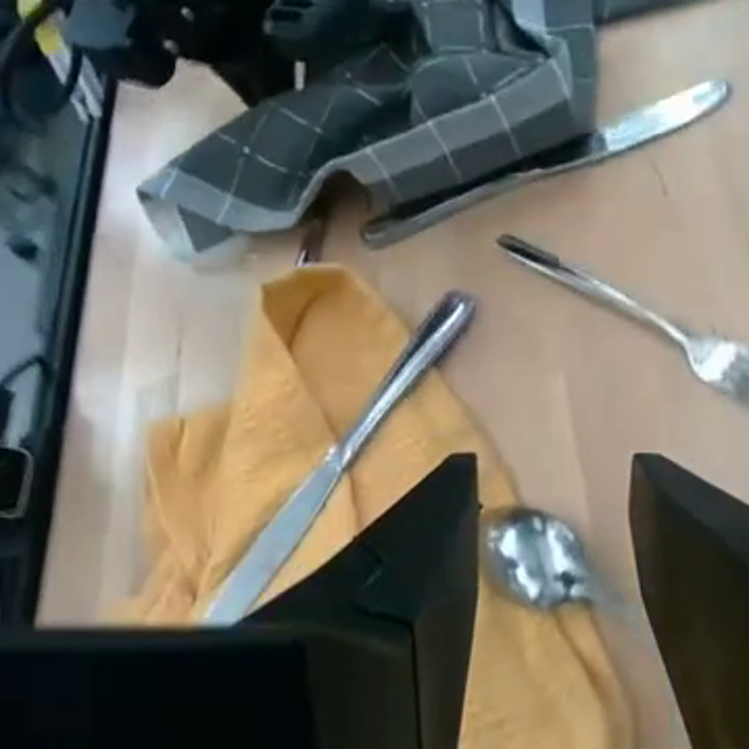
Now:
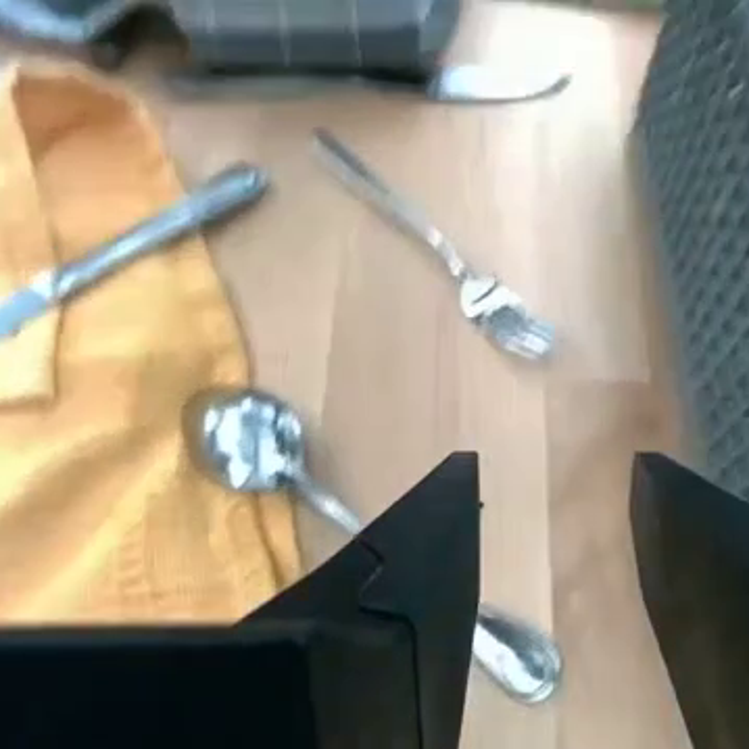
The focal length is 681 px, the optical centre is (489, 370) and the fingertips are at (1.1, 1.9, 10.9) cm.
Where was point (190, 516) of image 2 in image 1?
[505, 640]
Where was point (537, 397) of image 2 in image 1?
out of view
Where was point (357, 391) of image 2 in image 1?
[613, 483]
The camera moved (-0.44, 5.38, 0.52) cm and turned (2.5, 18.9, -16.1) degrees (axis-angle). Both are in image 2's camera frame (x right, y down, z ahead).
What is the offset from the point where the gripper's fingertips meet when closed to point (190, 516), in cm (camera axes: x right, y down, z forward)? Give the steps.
In image 1: (505, 640)
Lens distortion: small
With the camera's turn undone = (505, 640) rotated by (-2.5, -18.9, 16.1) degrees = (185, 655)
Disparity in y = 655 - 516 = 139 px
Pixels from centre = 655 - 370 = 285 px
Depth = (focal length * move down - pixels from centre * move ahead) / disparity = (681 * 5.38 - 285 * 0.52) / 139 = (3663.78 - 148.2) / 139 = 3515.58 / 139 = 25.3 cm
Right of the camera = (x - centre x) * depth / focal length = (190 - 489) * 25.3 / 681 = -11.1 cm
Down from the camera = (y - centre y) * depth / focal length = (516 - 370) * 25.3 / 681 = 5.4 cm
From the fingertips = (right, down, depth) - fingertips = (-11.1, 5.4, 25.3) - (1.1, 1.9, 10.9) = (-12.2, 3.5, 14.4) cm
Is that point where the fingertips would close? no
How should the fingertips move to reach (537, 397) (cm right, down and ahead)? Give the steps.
In image 1: out of view, so can't triangulate
Depth by eye ~ 29.5 cm
Right of the camera = (x - centre x) * depth / focal length = (537 - 489) * 29.5 / 681 = 2.1 cm
Down from the camera = (y - centre y) * depth / focal length = (397 - 370) * 29.5 / 681 = 1.2 cm
From the fingertips = (right, down, depth) - fingertips = (2.1, 1.2, 29.5) - (1.1, 1.9, 10.9) = (1.0, -0.7, 18.6) cm
Is that point where the fingertips would close? no
